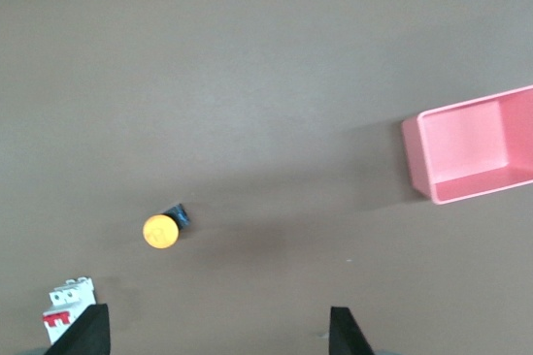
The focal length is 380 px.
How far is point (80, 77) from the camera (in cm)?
48.5
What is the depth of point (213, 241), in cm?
50.6
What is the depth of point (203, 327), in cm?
51.8
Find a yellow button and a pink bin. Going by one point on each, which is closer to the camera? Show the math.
Yellow button: at (160, 231), depth ≈ 42.4 cm
Pink bin: at (490, 144), depth ≈ 49.0 cm
Comparison: 42.4 < 49.0
Answer: yellow button
